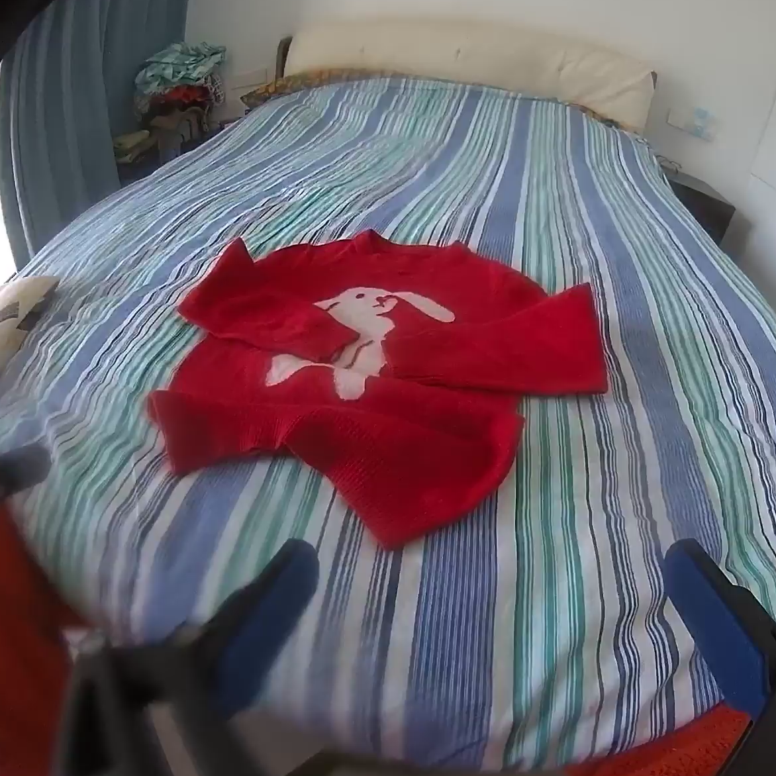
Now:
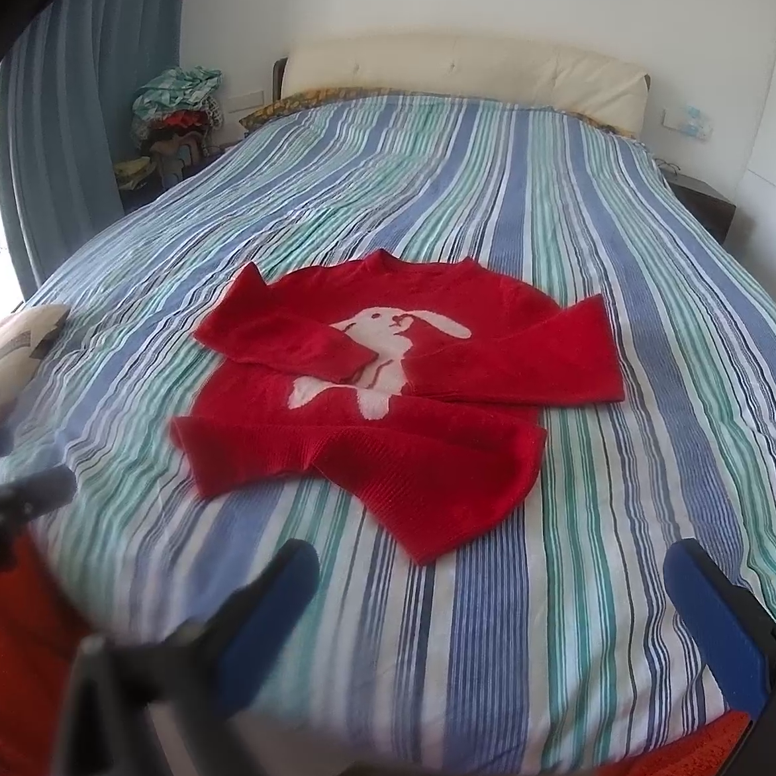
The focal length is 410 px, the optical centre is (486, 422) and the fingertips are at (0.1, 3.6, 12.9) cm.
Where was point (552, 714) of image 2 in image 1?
[516, 709]
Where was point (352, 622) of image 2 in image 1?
[316, 605]
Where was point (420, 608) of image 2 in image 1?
[385, 594]
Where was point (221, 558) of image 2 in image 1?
[190, 535]
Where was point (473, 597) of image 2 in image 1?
[440, 585]
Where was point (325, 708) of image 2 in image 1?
[287, 693]
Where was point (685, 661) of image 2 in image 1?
[656, 663]
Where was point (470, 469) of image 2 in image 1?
[444, 454]
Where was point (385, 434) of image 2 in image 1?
[360, 415]
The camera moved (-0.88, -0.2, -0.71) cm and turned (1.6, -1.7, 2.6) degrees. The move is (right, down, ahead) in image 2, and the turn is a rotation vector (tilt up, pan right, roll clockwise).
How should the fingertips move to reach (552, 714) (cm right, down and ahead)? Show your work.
Match in image 1: (516, 709)
Lens distortion: too large to triangulate
Depth ≈ 20.7 cm
Right of the camera ≈ 4.1 cm
Down from the camera ≈ 18.3 cm
Offset = (right, down, depth) − fingertips = (4.1, 18.3, 20.7) − (0.1, 3.6, 12.9) = (4.0, 14.7, 7.8) cm
Between the fingers? no
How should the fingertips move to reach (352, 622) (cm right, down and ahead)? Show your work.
Match in image 1: (316, 605)
Lens distortion: too large to triangulate
Depth ≈ 23.1 cm
Right of the camera ≈ -8.6 cm
Down from the camera ≈ 12.8 cm
Offset = (right, down, depth) − fingertips = (-8.6, 12.8, 23.1) − (0.1, 3.6, 12.9) = (-8.7, 9.2, 10.2) cm
Between the fingers? no
